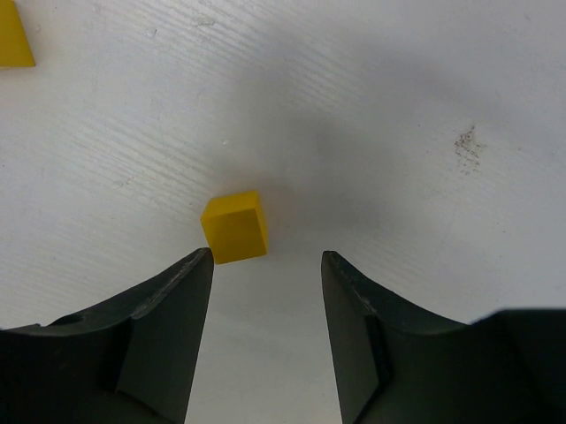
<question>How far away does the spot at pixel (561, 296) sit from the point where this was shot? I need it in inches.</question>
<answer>Around 8.1 inches</answer>
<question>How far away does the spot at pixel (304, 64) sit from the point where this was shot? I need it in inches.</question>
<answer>Around 5.9 inches</answer>
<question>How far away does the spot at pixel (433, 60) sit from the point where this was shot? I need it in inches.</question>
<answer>Around 5.9 inches</answer>
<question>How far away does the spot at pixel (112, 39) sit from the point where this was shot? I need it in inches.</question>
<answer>Around 5.6 inches</answer>
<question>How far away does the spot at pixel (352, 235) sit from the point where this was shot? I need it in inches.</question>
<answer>Around 7.2 inches</answer>
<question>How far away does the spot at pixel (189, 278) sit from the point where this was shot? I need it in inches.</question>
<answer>Around 4.6 inches</answer>
